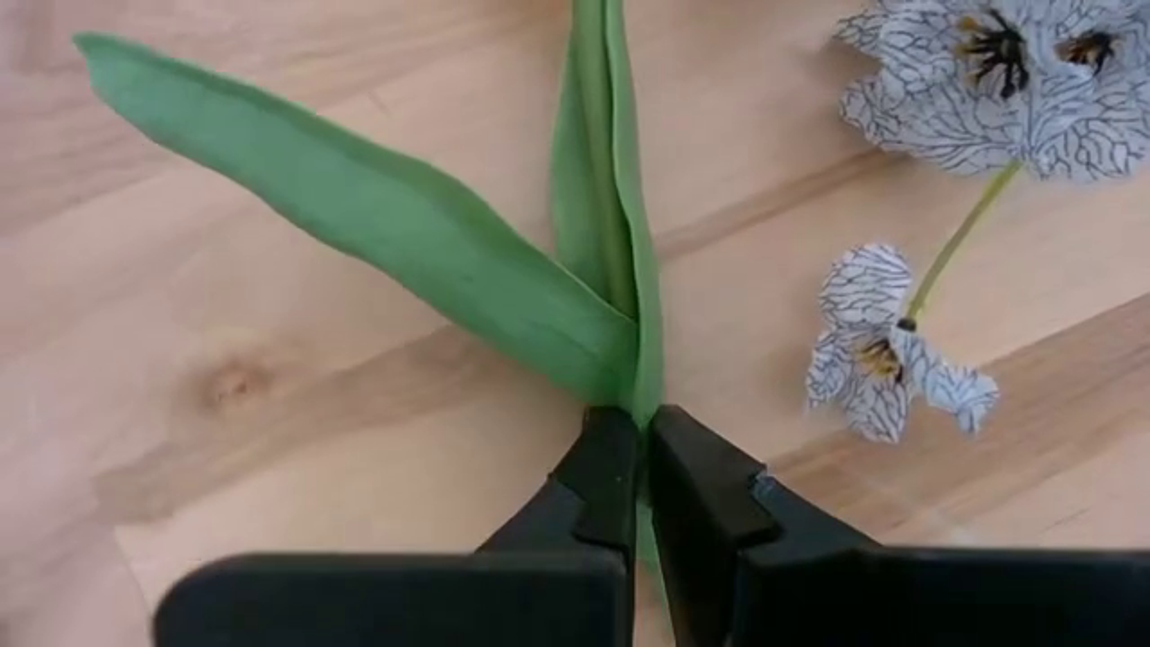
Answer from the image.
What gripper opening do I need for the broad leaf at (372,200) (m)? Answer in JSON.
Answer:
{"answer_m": 0.019}
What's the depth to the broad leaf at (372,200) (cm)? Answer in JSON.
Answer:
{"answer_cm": 10.2}
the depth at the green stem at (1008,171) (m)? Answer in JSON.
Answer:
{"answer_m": 0.107}
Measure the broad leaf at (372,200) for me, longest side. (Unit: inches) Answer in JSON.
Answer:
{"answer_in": 4.3}
